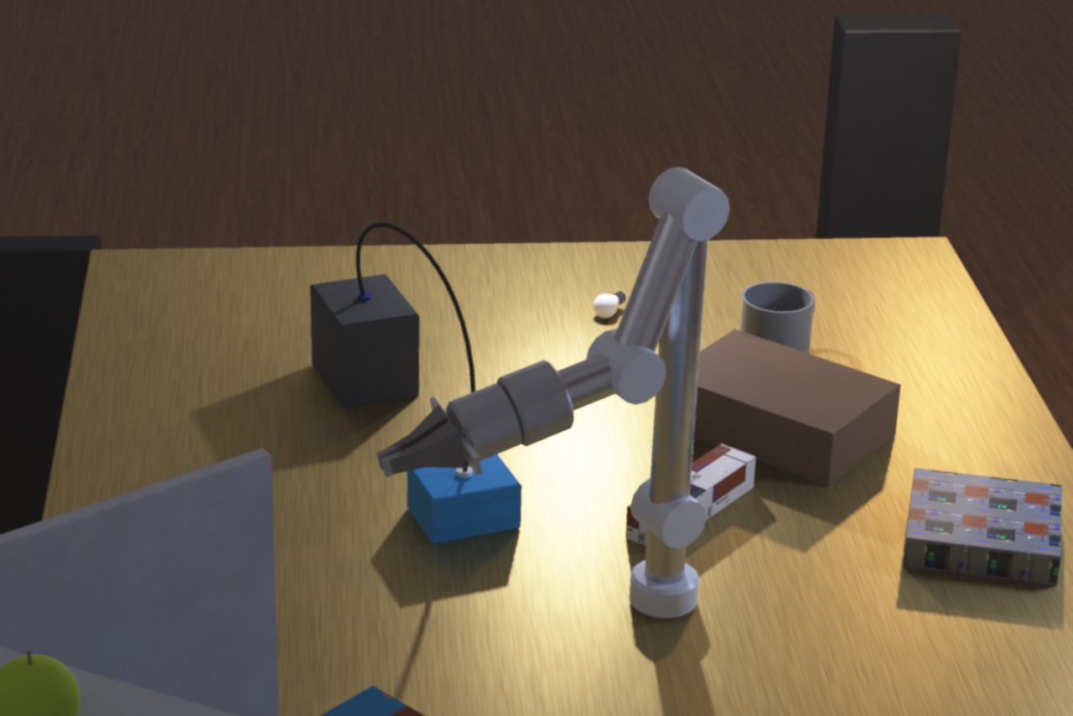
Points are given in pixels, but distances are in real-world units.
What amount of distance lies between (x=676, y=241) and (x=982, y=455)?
0.681 m

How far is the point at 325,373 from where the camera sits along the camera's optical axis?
288.0 centimetres

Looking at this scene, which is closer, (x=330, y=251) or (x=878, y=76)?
(x=330, y=251)

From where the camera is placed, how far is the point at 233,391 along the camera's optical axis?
9.416 ft

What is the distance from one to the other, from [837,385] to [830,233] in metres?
1.719

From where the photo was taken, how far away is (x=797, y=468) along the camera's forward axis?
2.716 m

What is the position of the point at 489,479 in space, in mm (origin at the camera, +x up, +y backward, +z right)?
(-131, -2582, -51)

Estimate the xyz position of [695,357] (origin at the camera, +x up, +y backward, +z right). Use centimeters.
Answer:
(0.0, -233.6, 15.5)

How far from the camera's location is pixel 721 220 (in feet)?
7.443

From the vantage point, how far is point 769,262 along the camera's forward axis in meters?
3.237

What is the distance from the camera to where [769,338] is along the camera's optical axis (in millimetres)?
2913

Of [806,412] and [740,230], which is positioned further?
[740,230]

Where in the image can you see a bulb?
(609, 303)

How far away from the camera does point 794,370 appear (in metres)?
2.804

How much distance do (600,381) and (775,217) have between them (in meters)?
3.288

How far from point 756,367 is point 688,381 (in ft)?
1.572

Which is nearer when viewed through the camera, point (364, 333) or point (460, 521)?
point (460, 521)

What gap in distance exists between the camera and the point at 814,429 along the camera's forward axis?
2.682 m
